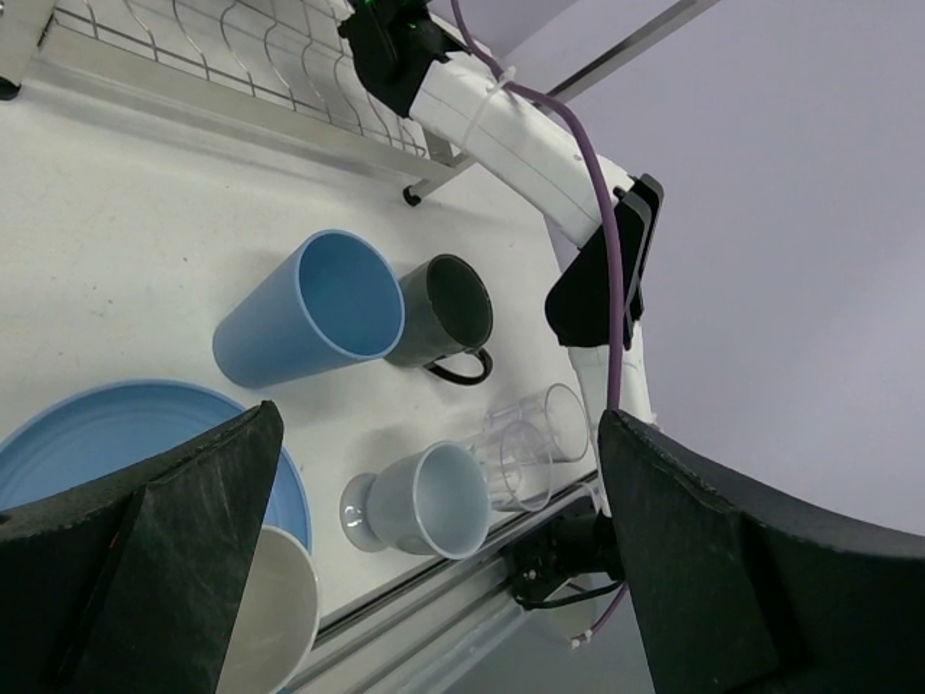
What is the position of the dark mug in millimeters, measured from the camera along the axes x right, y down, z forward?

(-11, -44, 531)

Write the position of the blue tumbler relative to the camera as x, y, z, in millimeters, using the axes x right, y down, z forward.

(-97, -30, 420)

